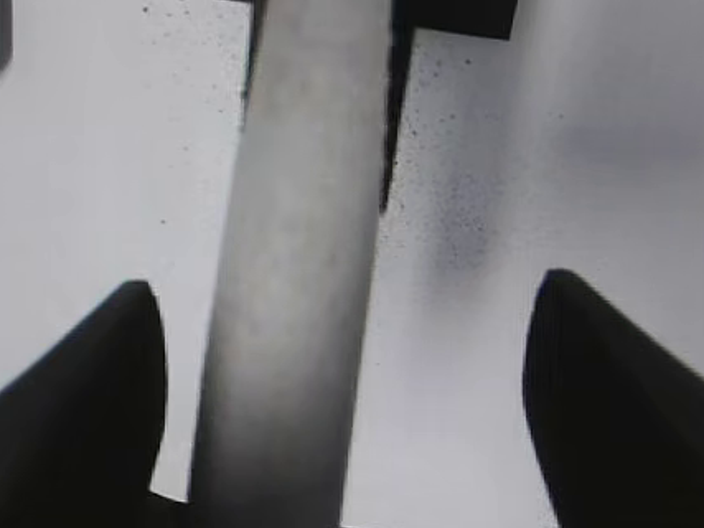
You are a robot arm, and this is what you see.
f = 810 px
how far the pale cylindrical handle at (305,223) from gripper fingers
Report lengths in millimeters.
46 millimeters

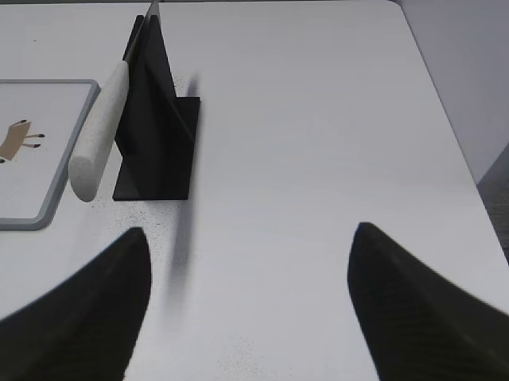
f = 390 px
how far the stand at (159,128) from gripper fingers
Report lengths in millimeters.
301 millimeters

